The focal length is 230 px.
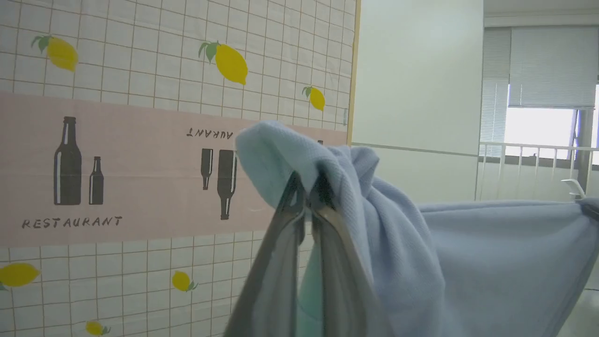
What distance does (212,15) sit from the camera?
1.997 feet

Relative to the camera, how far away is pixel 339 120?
80.8 cm

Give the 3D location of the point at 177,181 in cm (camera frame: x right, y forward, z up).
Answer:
(-30.3, 57.9, -5.5)

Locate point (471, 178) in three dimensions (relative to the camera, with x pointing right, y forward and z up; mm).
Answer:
(1086, 1414, -117)

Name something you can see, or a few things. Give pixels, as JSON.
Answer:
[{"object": "garment", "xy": [468, 261]}]

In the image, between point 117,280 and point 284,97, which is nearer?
point 117,280

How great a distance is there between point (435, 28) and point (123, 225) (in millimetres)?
1510

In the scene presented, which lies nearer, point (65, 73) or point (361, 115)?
point (65, 73)

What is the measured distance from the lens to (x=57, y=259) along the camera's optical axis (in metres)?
0.464

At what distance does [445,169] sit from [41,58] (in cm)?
163.2

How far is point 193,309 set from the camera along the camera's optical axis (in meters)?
0.580

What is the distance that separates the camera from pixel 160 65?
1.844 feet

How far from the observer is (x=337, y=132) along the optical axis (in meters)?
0.805

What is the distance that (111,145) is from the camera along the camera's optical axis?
1.704ft

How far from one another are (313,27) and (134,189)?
69.7 centimetres

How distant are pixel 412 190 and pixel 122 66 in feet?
4.042

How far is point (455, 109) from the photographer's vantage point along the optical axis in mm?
1299

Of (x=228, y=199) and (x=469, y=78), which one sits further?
(x=469, y=78)
